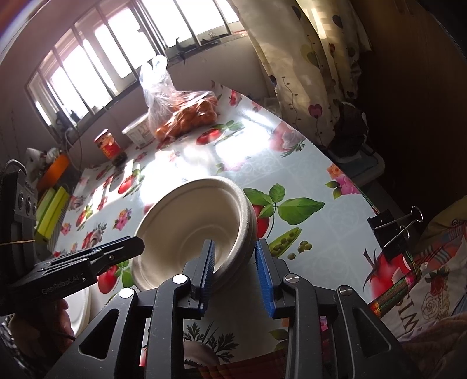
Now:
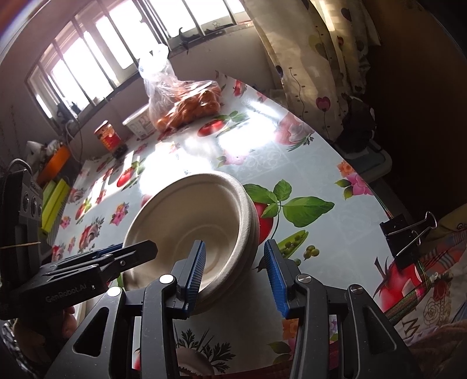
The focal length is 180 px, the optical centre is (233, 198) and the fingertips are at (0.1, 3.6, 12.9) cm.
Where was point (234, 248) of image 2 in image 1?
[233, 244]
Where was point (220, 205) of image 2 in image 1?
[221, 207]
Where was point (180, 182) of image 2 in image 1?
[183, 187]
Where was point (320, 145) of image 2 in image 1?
[311, 150]
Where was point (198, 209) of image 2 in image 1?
[200, 211]
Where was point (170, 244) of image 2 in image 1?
[175, 245]
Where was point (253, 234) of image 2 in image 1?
[251, 232]
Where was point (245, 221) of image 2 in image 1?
[244, 219]
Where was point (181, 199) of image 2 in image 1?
[184, 202]
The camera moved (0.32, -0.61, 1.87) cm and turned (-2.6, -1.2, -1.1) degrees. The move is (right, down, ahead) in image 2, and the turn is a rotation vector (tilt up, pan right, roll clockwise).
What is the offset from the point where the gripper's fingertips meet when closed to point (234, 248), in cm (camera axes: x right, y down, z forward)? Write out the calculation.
Same point in image 1: (233, 244)
Lens distortion: too large to triangulate
Estimated depth ≈ 15.3 cm
Right of the camera ≈ 0.1 cm
Down from the camera ≈ 4.4 cm
Offset = (right, down, depth) − fingertips = (0.1, 4.4, 15.3) − (0.1, 3.6, 12.9) = (0.0, 0.8, 2.4) cm
Is that point where the fingertips would close? no
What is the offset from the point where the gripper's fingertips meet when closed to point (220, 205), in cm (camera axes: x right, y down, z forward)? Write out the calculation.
Same point in image 1: (221, 207)
Lens distortion: small
Corrected for the turn = (221, 207) rotated by (2.6, 1.2, 1.1) degrees = (225, 199)
Parallax in y = 199 − 205 = -6 px, too small to triangulate
Estimated depth ≈ 17.0 cm
Right of the camera = (x − centre x) × depth / focal length = (220 − 233) × 17.0 / 180 = -1.2 cm
Down from the camera = (y − centre y) × depth / focal length = (205 − 198) × 17.0 / 180 = 0.7 cm
Offset = (right, down, depth) − fingertips = (-1.2, 0.7, 17.0) − (0.1, 3.6, 12.9) = (-1.3, -2.9, 4.1) cm
Is that point where the fingertips would close? no
